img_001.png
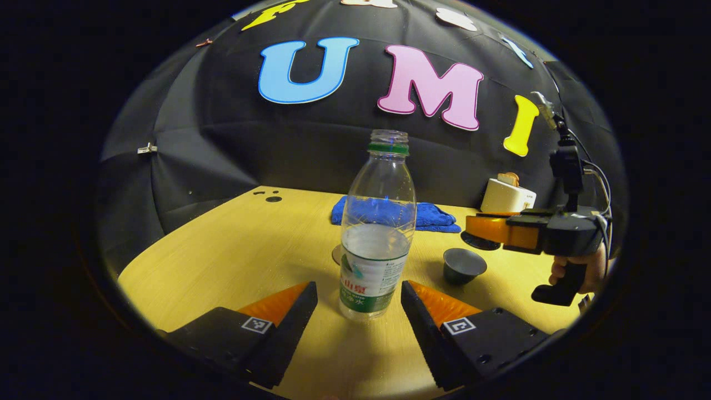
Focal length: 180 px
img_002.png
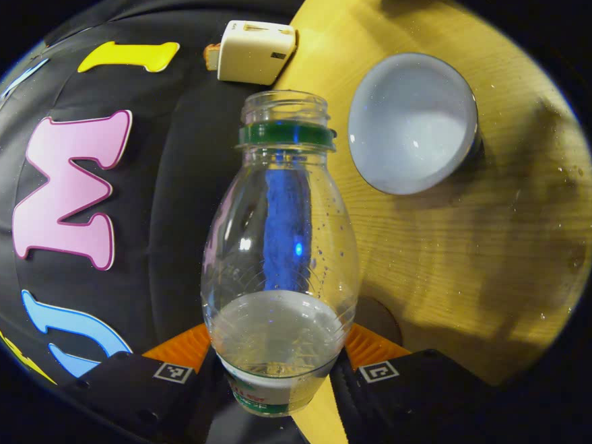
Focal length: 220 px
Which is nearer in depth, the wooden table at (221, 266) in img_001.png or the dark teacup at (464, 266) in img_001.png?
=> the wooden table
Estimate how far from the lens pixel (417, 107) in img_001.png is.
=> roughly 44.6 cm
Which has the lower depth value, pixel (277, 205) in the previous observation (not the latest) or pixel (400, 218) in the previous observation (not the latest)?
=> pixel (400, 218) in the previous observation (not the latest)
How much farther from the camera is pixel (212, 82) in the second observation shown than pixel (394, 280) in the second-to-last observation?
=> 24.7 cm
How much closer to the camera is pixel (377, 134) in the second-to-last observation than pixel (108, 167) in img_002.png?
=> 16.9 cm
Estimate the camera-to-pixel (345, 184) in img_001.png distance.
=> roughly 58.2 cm
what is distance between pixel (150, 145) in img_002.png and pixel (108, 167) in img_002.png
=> roughly 10.2 cm
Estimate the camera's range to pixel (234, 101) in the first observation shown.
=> roughly 40.0 cm
